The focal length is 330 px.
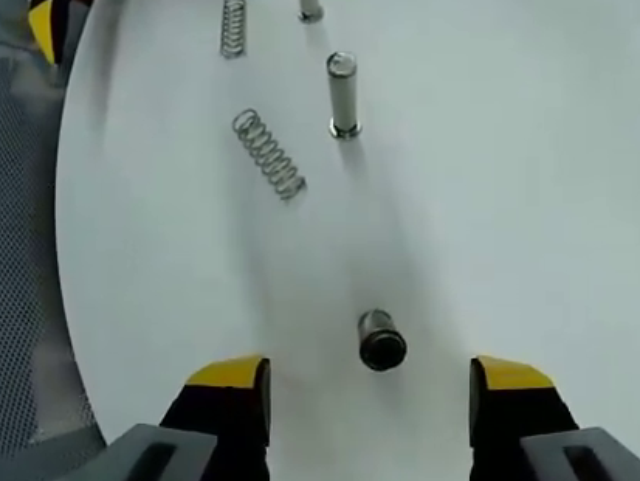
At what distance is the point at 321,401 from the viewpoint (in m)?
0.15

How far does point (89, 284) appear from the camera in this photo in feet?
0.56

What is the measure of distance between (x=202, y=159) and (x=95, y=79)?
0.14 m

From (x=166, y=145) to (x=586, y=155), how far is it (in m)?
0.26

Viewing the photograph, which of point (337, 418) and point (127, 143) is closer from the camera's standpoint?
point (337, 418)

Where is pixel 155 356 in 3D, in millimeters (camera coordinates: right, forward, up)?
(-94, 161, -66)

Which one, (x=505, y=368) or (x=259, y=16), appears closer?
(x=505, y=368)

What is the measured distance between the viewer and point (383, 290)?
15.3cm

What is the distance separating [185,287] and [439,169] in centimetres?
14.7

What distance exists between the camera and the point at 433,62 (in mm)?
167

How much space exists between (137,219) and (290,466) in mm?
162

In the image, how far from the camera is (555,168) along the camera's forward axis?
151 millimetres

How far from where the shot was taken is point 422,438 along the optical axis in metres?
0.14

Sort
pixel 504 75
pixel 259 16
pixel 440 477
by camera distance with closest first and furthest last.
pixel 440 477 → pixel 504 75 → pixel 259 16

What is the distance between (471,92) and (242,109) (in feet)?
0.44

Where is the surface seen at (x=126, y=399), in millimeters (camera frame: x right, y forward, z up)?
(-122, 160, -99)

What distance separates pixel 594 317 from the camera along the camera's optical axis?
137mm

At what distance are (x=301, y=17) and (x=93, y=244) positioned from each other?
0.654 feet

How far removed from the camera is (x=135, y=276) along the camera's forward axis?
0.17m

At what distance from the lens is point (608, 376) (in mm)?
130

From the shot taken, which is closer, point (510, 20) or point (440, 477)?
point (440, 477)

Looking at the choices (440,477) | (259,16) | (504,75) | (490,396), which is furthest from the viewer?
(259,16)

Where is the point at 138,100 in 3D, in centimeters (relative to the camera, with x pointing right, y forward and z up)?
(-12.7, 18.5, 9.2)
